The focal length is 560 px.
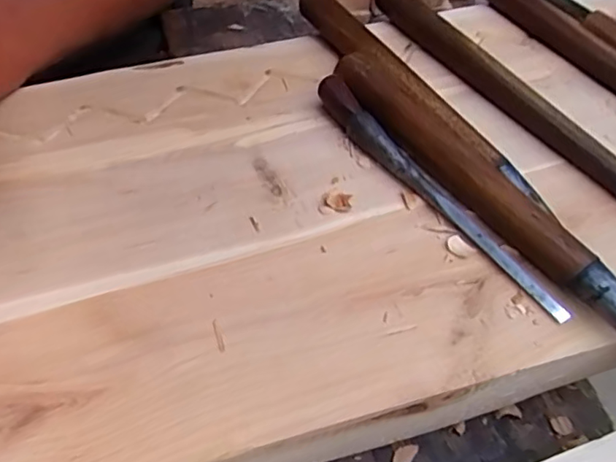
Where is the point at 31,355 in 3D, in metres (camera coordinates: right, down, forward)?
(-0.090, 0.041, 0.179)

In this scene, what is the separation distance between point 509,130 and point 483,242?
0.296 feet

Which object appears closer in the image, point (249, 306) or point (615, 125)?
point (249, 306)

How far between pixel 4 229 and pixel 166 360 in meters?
0.084

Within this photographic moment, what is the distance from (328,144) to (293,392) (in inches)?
4.87

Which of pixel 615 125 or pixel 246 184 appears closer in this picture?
pixel 246 184

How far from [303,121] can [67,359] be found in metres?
0.147

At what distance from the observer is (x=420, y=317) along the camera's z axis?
20.1 centimetres

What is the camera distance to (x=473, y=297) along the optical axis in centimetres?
20.7

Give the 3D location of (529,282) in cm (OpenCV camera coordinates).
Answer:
(8.4, 2.0, 21.1)

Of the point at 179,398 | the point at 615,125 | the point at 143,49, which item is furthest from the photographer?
the point at 143,49

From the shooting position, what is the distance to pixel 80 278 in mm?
199

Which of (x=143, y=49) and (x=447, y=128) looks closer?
(x=447, y=128)

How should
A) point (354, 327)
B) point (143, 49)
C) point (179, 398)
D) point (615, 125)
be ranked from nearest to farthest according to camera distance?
1. point (179, 398)
2. point (354, 327)
3. point (615, 125)
4. point (143, 49)

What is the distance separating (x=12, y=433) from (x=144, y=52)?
0.301m

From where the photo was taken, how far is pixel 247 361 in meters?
0.183

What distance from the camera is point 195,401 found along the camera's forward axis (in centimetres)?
17.3

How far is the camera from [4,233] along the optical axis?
208mm

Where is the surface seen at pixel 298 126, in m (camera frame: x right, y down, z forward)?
(-0.005, -0.048, 0.262)

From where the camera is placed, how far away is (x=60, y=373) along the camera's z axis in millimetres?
175

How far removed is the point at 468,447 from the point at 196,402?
0.412 feet

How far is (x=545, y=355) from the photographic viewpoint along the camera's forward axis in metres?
0.194

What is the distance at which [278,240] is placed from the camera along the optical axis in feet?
0.721
